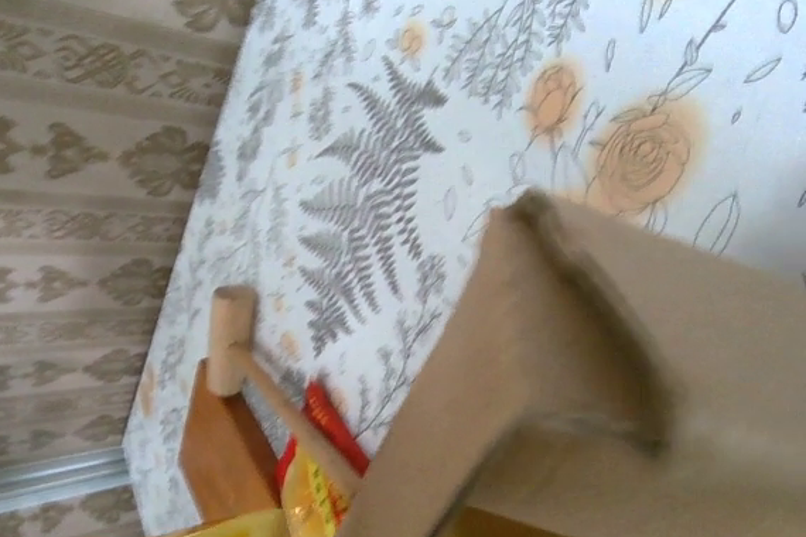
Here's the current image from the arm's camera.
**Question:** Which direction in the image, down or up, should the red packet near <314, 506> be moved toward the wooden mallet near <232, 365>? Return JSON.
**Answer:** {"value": "up"}

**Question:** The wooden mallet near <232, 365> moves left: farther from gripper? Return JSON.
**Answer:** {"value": true}

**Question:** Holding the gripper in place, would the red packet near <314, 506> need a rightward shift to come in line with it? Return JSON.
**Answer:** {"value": true}

